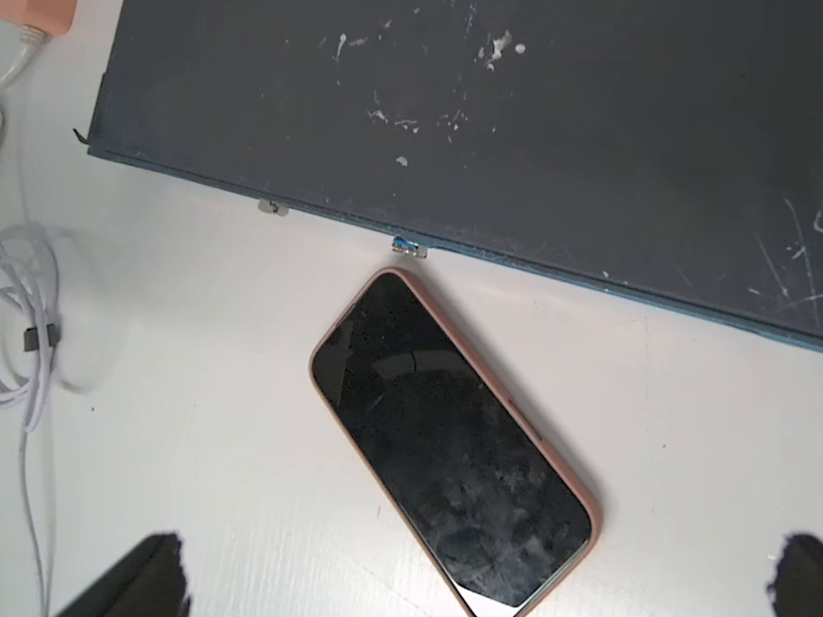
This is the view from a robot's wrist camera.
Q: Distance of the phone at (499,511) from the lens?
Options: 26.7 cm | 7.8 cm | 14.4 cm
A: 26.7 cm
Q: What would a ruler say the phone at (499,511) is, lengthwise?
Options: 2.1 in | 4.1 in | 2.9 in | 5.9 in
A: 5.9 in
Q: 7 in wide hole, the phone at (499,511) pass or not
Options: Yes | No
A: Yes
